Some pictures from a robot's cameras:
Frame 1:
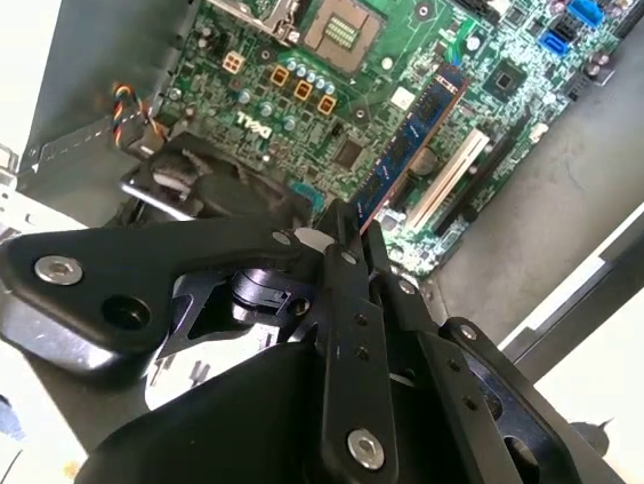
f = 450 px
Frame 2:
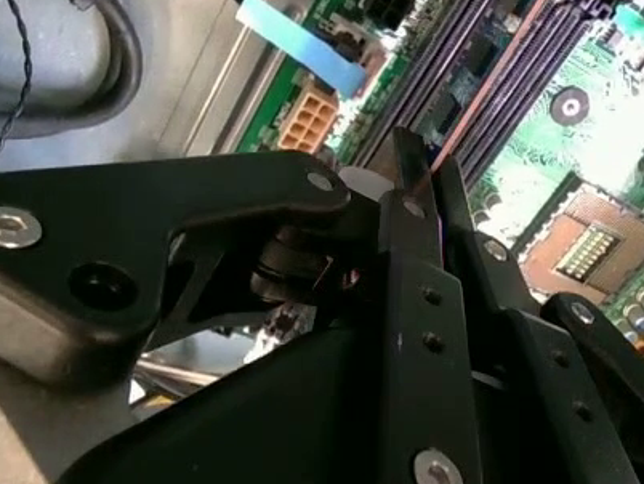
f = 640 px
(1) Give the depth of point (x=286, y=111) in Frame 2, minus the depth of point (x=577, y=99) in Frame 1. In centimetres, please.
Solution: -11.4 cm
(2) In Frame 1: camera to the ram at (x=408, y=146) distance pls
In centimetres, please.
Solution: ~15.3 cm
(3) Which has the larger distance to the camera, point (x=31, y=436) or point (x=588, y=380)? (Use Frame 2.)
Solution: point (x=588, y=380)
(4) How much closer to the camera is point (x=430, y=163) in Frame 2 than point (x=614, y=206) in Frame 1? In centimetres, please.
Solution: 8.6 cm
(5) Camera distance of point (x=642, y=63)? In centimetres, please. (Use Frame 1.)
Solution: ~26.4 cm
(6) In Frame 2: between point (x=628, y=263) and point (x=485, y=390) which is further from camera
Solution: point (x=628, y=263)
